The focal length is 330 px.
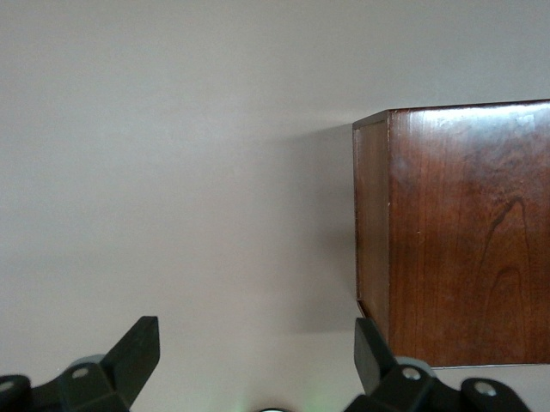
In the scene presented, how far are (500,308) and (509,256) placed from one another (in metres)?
0.071

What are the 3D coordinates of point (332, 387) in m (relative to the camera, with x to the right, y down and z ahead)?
(0.114, 0.372, 0.692)

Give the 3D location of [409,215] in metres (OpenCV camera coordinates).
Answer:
(0.163, 0.007, 0.412)

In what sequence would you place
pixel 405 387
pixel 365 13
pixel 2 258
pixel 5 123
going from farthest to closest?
pixel 2 258
pixel 5 123
pixel 365 13
pixel 405 387

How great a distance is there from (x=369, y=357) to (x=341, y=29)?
58.4 centimetres

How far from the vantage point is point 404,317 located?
436mm

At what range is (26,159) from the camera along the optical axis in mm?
622

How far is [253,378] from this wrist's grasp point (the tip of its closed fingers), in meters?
0.604

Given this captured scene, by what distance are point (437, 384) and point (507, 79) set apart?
0.656 meters

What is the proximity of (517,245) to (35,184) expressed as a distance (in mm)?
800

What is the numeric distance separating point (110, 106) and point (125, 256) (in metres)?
0.285

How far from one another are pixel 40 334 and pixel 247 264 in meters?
0.458

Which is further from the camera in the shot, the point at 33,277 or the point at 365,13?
the point at 33,277

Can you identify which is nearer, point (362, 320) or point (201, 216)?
point (362, 320)

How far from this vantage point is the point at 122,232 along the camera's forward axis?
64.3 centimetres

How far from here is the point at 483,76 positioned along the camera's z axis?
1.901ft

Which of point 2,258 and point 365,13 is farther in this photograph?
point 2,258

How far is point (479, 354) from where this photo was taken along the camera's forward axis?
442 millimetres

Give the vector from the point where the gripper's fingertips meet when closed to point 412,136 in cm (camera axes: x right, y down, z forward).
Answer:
(17.2, -15.0, 23.1)

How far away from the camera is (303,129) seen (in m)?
0.602

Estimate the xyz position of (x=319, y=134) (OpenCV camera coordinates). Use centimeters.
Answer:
(7.5, -13.7, 60.3)

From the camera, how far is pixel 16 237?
0.649m

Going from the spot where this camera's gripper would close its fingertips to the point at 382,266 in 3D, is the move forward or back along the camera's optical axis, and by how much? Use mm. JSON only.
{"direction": "forward", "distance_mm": 288}

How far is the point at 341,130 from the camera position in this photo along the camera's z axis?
0.601m

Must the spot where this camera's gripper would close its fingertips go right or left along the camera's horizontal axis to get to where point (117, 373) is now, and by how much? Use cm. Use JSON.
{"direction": "left", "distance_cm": 4.5}

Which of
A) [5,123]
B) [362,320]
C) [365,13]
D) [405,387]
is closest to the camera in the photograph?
[405,387]

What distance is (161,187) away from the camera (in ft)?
2.057
